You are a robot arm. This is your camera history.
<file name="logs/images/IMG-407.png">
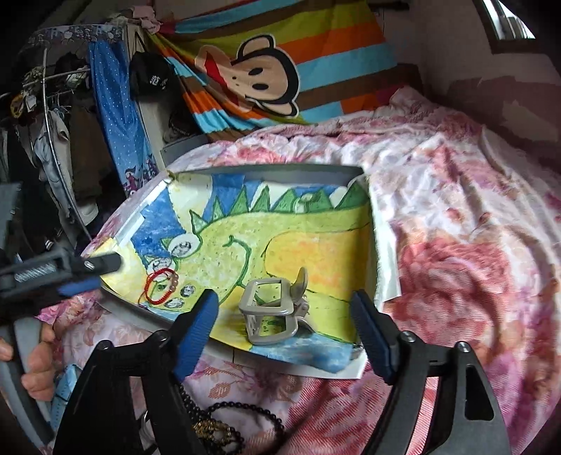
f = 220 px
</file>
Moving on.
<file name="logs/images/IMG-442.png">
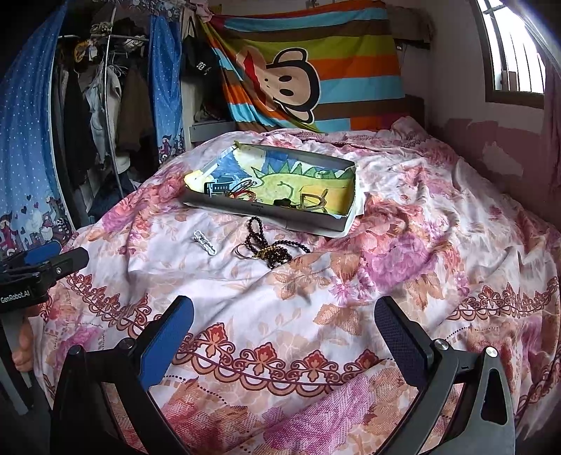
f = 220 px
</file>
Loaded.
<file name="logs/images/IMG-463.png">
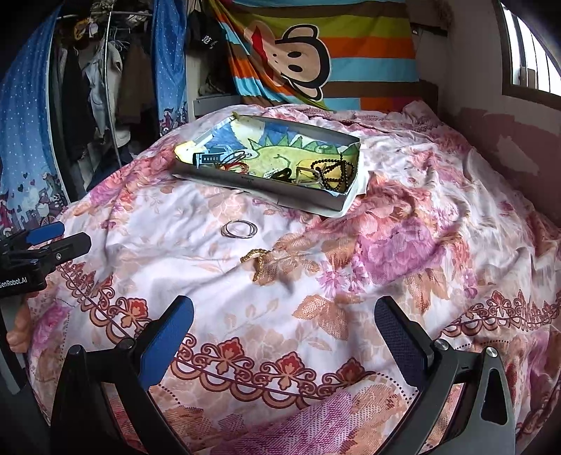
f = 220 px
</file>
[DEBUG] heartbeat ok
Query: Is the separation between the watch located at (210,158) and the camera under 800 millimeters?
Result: Yes
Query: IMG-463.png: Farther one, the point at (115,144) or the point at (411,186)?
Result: point at (115,144)
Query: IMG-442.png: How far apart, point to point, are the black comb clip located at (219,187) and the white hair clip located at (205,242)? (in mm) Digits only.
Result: 131
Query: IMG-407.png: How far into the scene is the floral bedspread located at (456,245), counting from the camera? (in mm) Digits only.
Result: 183
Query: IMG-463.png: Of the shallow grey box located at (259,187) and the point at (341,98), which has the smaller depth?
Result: shallow grey box located at (259,187)
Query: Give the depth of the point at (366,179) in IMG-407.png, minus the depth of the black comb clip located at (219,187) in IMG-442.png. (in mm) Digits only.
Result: -166
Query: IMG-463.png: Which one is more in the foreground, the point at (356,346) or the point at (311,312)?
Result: point at (356,346)
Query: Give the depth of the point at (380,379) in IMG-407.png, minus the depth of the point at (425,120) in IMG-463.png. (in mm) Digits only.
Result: -958
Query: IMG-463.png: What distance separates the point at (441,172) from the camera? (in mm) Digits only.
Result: 544
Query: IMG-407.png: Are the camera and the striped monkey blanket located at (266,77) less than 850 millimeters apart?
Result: No
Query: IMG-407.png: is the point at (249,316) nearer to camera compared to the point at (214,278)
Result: Yes
